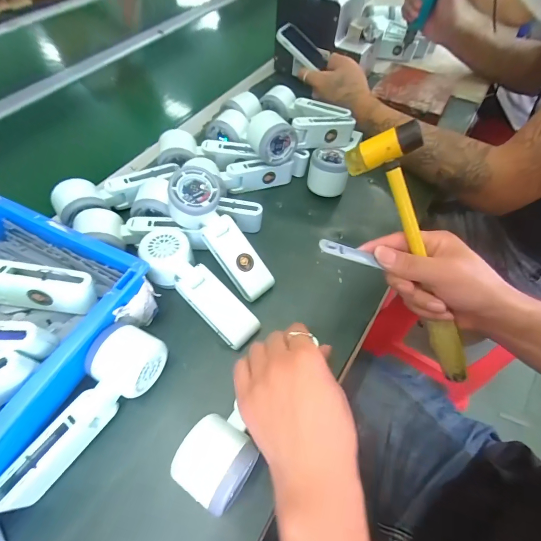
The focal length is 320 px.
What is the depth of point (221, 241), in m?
0.362
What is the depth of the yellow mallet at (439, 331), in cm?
30.8
